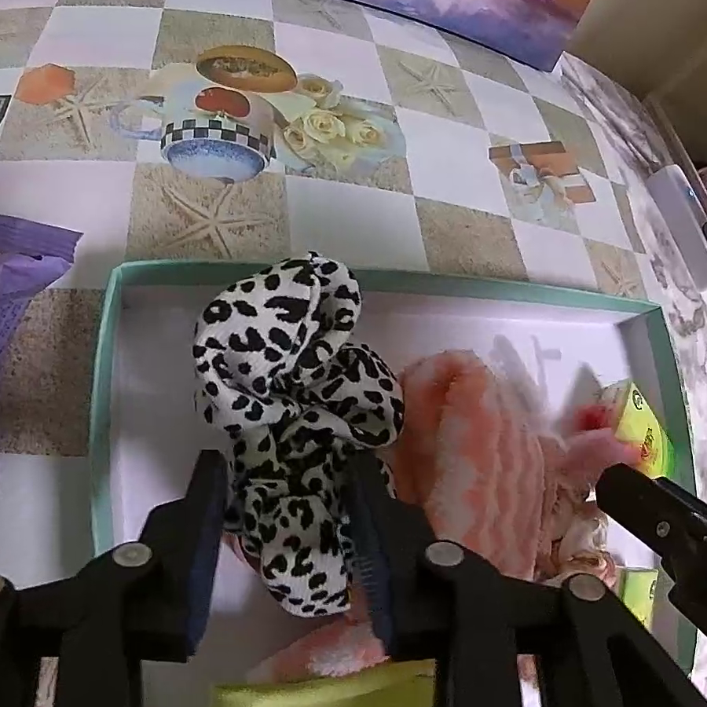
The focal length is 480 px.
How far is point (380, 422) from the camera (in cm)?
12.7
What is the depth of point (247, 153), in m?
0.207
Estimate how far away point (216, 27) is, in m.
0.232
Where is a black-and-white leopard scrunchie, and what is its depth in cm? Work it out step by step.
Pixel: (294, 395)
Edge pixels: (233, 452), (403, 416)
Size in the image = √((403 - 233)² + (452 - 416)²) = 174 px
True size ≈ 4.7 cm
Depth = focal length × true size / size in the image = 480 × 4.7 / 174 = 13.0 cm
